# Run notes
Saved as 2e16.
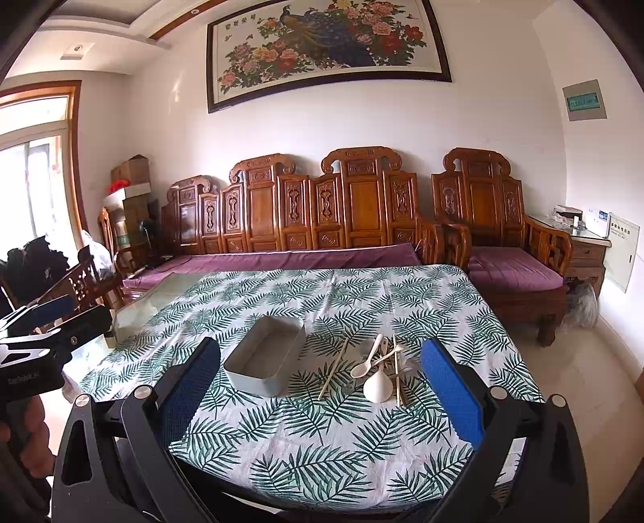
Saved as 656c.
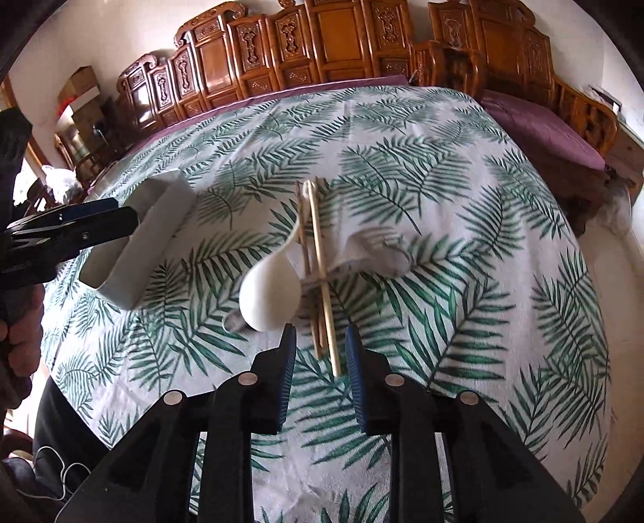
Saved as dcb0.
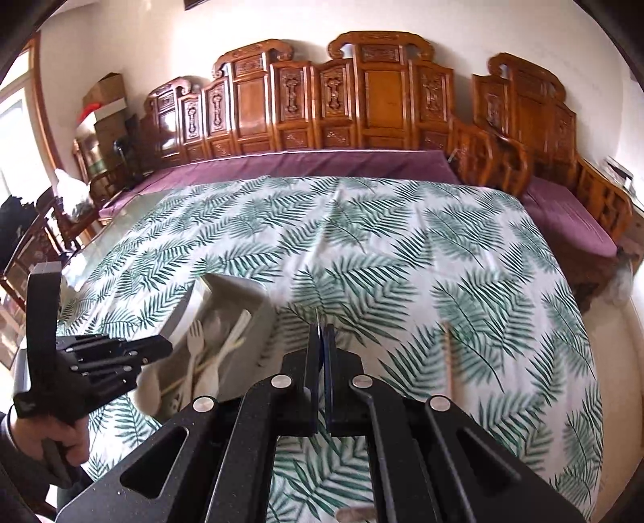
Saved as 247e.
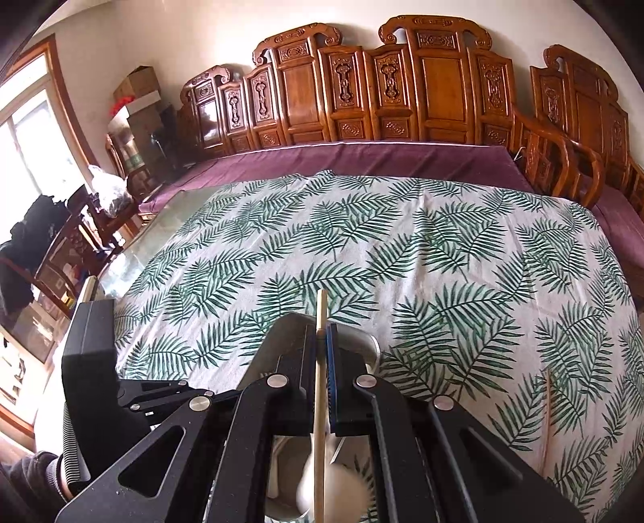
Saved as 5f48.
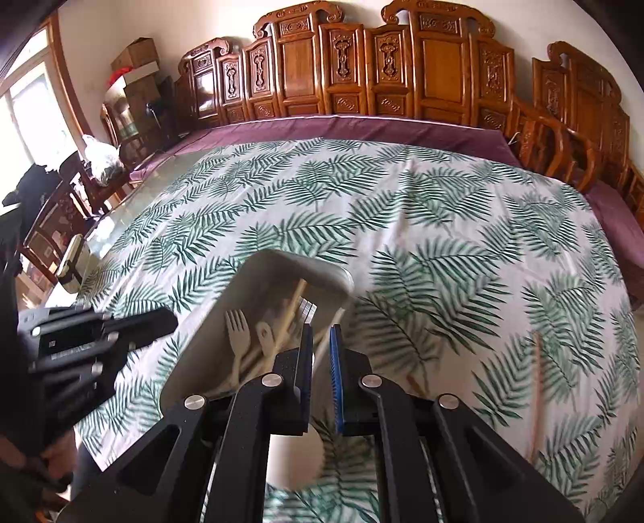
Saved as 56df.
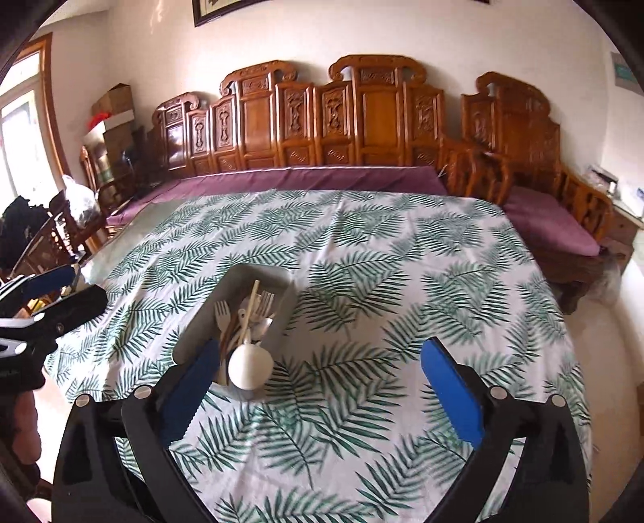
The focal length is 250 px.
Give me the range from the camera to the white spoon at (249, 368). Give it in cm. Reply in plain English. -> 24.9 cm, roughly.
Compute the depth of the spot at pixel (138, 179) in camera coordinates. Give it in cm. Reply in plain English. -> 137.8 cm from the camera.
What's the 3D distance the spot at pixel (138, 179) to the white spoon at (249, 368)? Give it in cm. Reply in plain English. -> About 188.1 cm.
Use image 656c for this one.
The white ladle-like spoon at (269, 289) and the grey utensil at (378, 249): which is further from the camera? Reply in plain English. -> That's the grey utensil.
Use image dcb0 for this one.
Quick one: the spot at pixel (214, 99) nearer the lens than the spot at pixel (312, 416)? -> Nope
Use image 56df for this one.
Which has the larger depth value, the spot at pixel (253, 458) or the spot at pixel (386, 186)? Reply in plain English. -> The spot at pixel (386, 186) is deeper.
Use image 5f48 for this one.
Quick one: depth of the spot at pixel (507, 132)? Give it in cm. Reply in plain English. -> Roughly 72.7 cm from the viewpoint.
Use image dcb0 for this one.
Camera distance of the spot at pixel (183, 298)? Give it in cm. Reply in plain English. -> About 29.7 cm.
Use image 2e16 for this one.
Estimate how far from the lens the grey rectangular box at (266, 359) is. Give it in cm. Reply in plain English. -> Approximately 53.2 cm.
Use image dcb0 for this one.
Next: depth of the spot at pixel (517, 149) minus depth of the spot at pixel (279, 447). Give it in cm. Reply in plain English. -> I'd say 30.7 cm.
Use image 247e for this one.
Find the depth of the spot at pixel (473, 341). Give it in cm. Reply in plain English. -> It's 25.1 cm away.
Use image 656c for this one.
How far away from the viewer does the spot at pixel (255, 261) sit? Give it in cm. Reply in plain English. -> About 23.9 cm.
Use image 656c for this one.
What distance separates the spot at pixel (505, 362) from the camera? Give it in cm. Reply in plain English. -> About 13.9 cm.
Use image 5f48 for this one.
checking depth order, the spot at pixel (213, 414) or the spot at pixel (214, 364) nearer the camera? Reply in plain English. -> I'd say the spot at pixel (213, 414).
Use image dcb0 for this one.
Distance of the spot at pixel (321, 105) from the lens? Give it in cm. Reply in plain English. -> The camera is 103.5 cm from the spot at pixel (321, 105).
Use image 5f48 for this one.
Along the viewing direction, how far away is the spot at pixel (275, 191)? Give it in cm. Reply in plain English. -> I'd say 43.8 cm.
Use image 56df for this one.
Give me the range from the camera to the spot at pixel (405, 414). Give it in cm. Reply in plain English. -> The camera is 25.0 cm from the spot at pixel (405, 414).
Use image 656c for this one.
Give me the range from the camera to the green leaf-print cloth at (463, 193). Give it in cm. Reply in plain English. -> The camera is 23.9 cm from the green leaf-print cloth at (463, 193).
